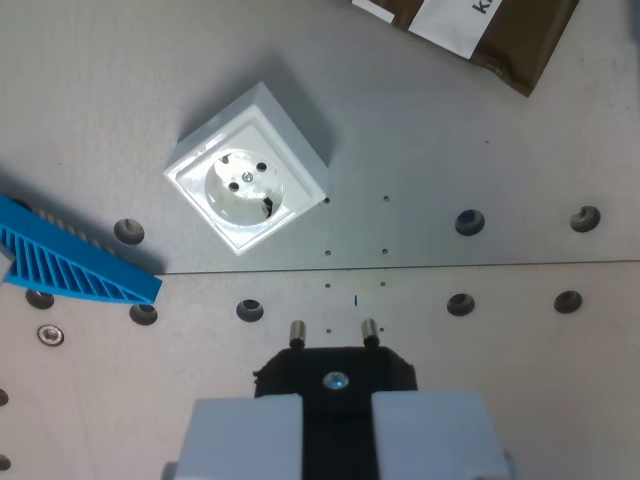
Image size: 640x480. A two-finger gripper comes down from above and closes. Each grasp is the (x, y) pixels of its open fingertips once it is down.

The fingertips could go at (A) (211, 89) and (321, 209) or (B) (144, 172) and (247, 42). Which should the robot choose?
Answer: A

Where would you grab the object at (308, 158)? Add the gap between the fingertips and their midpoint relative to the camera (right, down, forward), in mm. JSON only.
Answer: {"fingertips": [[207, 91], [301, 220]], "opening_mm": 86, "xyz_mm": [-39, -48, 333]}

